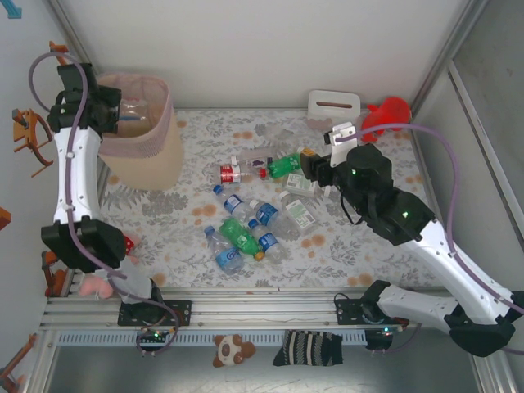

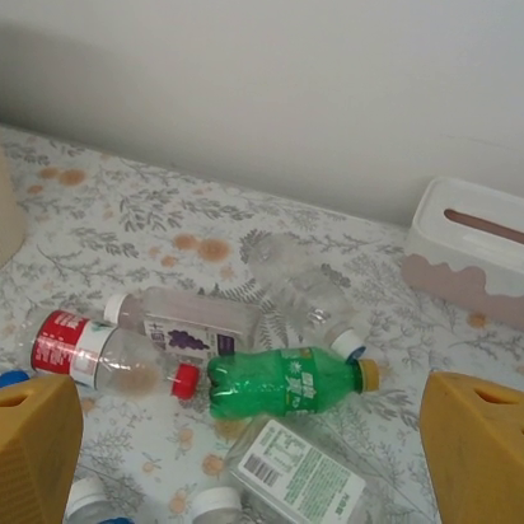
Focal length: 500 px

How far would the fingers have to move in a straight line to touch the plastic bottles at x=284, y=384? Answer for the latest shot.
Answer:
37.2 cm.
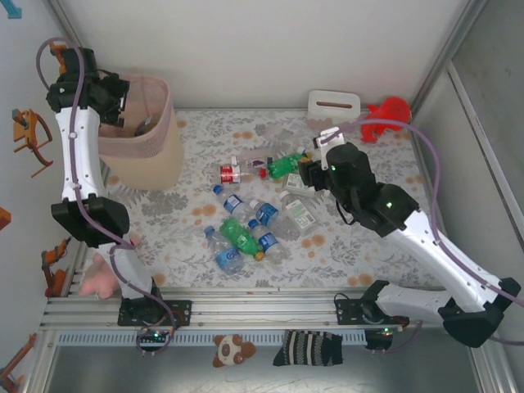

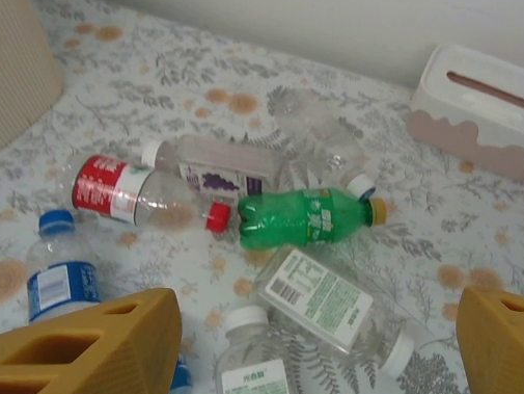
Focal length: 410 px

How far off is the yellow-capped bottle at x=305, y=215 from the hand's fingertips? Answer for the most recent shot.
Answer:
32.6 cm.
